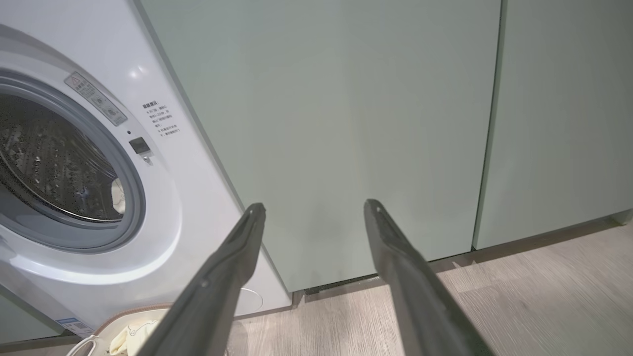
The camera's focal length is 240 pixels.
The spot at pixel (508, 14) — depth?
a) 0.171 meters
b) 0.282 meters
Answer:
b) 0.282 meters
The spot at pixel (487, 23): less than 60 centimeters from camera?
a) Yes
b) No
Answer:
a) Yes
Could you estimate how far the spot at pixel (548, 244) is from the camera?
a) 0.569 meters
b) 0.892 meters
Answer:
a) 0.569 meters
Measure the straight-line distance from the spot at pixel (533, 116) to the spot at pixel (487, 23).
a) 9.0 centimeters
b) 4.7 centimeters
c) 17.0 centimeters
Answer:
c) 17.0 centimeters
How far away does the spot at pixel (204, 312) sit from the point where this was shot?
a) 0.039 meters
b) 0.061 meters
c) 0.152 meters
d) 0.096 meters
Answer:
b) 0.061 meters
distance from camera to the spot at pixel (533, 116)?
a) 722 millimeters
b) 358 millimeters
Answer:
b) 358 millimeters
